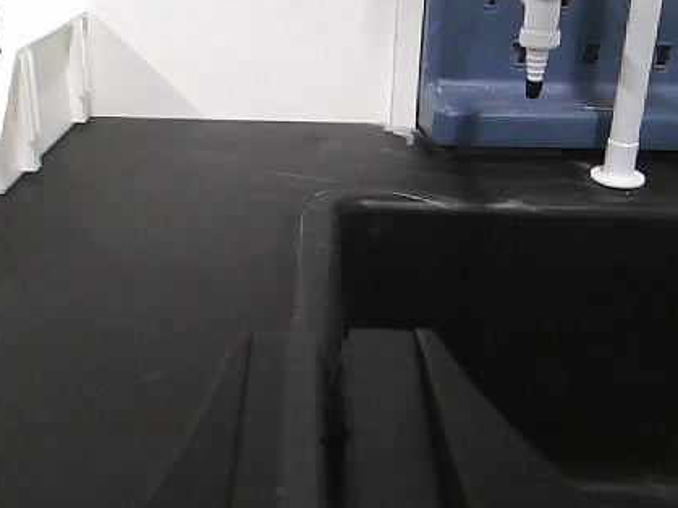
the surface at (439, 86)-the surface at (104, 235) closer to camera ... The surface at (104, 235).
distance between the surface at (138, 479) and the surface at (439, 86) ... 51 cm.
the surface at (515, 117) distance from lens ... 72 cm.
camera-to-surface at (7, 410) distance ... 41 cm.
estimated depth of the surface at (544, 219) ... 65 cm.
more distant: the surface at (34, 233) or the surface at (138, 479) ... The surface at (34, 233).
